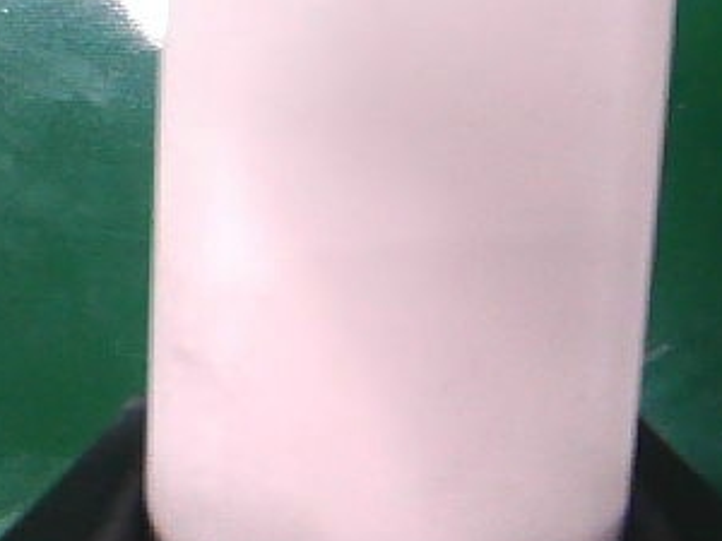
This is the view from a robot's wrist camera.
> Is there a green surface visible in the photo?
Yes, a green surface is visible.
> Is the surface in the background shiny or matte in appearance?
Shiny, with a bright reflection
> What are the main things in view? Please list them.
A pale pink object, a green surface, and dark gripper parts
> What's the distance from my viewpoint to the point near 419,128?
8.2 centimetres
